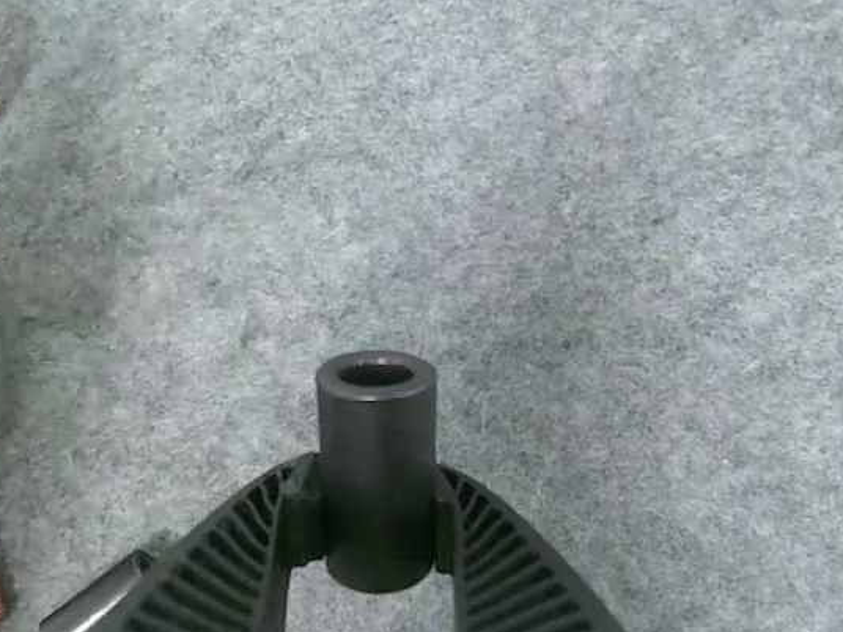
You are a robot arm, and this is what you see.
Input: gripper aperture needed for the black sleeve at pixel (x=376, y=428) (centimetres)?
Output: 1.9 cm
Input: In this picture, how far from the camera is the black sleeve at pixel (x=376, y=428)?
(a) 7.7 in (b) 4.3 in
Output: (b) 4.3 in
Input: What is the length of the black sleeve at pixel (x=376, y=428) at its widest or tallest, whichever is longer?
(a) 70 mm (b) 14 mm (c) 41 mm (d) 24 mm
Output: (c) 41 mm
